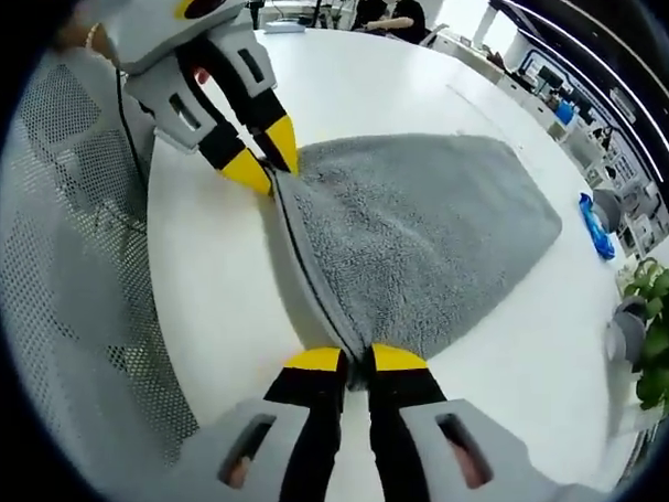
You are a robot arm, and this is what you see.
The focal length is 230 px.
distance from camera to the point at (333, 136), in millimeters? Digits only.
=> 205
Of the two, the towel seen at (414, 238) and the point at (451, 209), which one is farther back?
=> point at (451, 209)
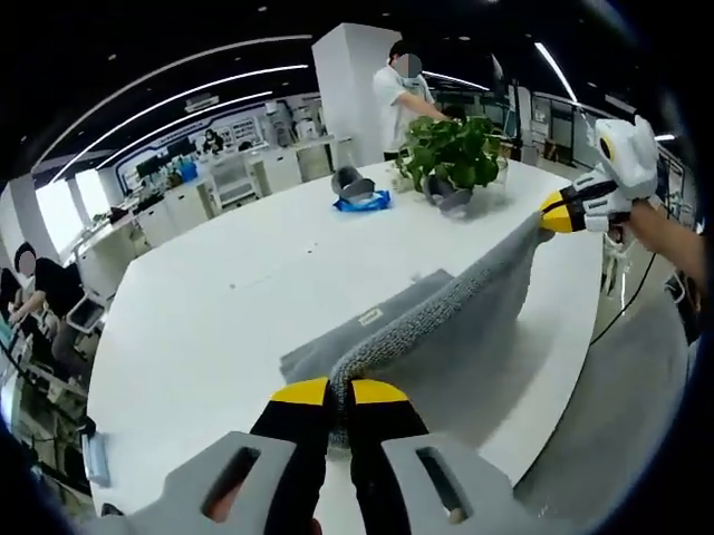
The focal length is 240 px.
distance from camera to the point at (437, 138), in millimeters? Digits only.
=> 609
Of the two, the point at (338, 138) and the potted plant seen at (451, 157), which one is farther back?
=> point at (338, 138)
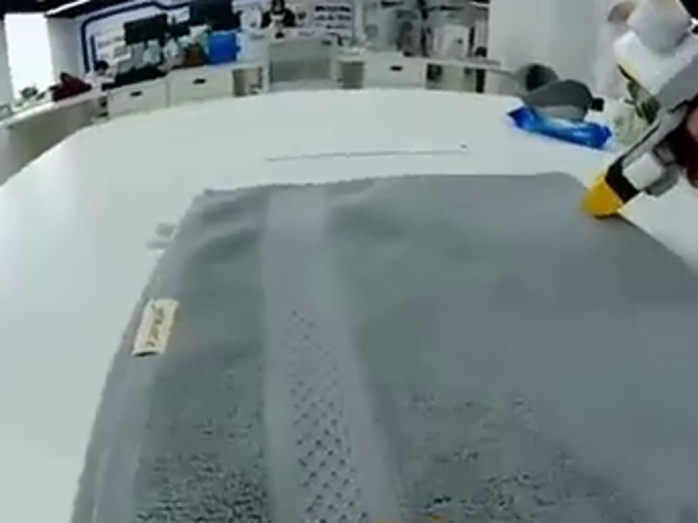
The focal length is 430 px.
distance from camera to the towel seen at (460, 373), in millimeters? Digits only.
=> 163
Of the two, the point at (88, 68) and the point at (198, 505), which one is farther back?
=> point at (88, 68)
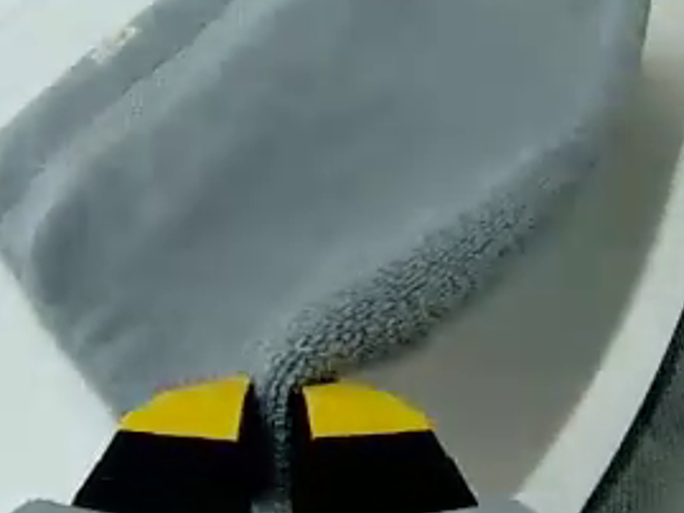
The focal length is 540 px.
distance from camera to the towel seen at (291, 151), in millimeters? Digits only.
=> 266
